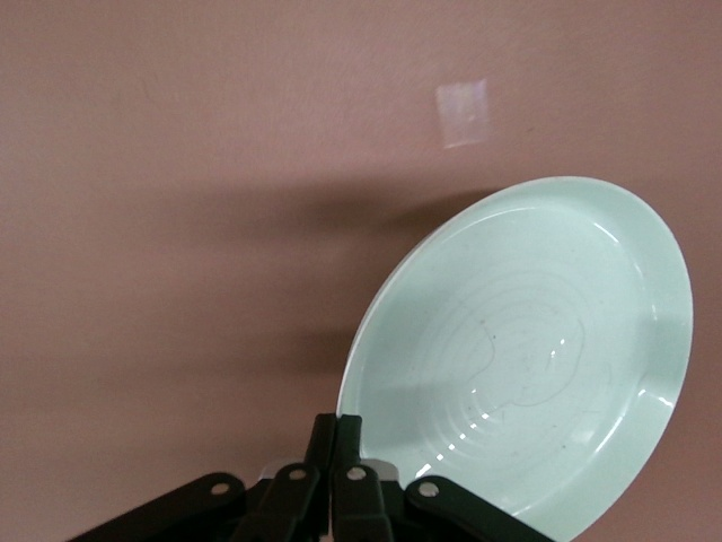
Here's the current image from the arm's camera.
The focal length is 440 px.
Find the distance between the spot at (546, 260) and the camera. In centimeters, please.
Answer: Approximately 17.7 centimeters.
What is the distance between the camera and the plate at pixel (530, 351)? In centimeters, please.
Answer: Approximately 19.0 centimeters.
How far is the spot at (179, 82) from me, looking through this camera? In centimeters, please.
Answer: Approximately 21.5 centimeters.
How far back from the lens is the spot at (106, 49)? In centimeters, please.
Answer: Approximately 21.1 centimeters.
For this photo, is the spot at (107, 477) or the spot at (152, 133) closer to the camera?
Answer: The spot at (152, 133).
